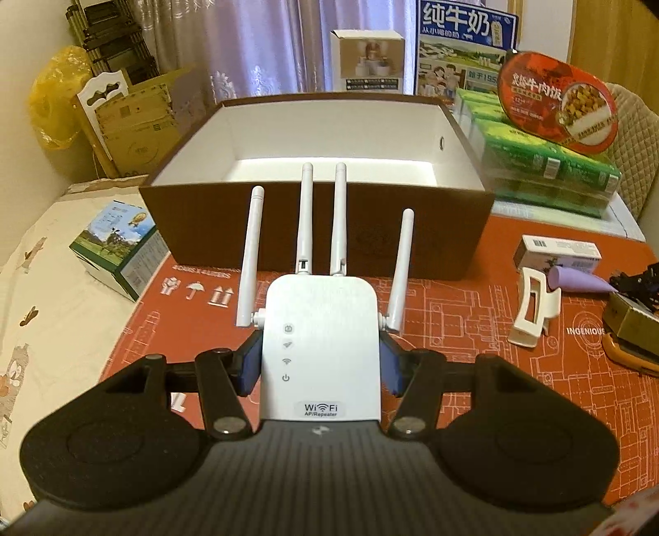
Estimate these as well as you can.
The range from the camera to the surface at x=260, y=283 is 330 millimeters.
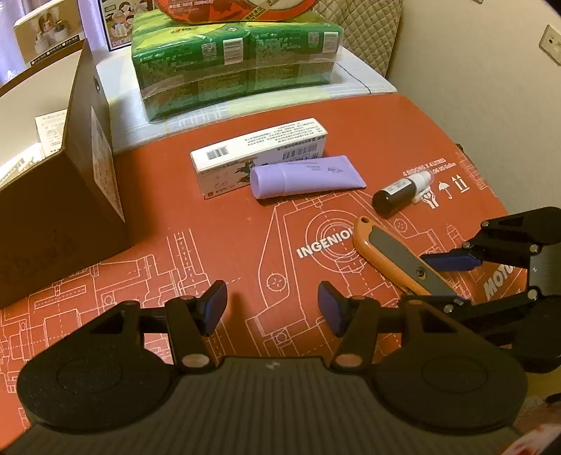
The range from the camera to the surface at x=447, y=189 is 264 millimeters.
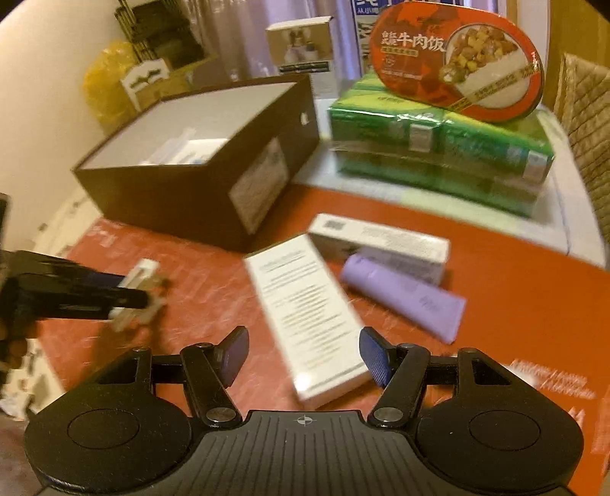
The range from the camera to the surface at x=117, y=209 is 369 millimeters.
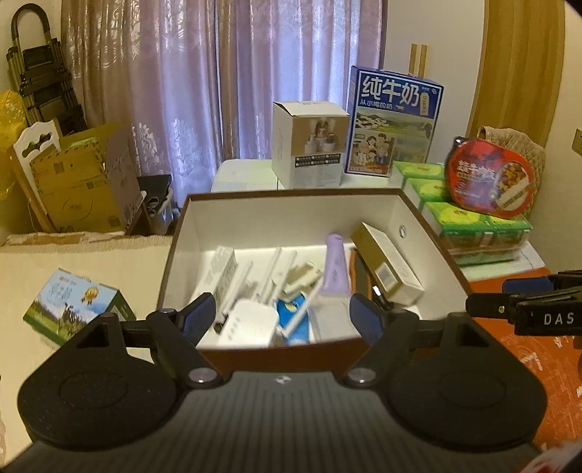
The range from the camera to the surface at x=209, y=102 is 1360 millimeters.
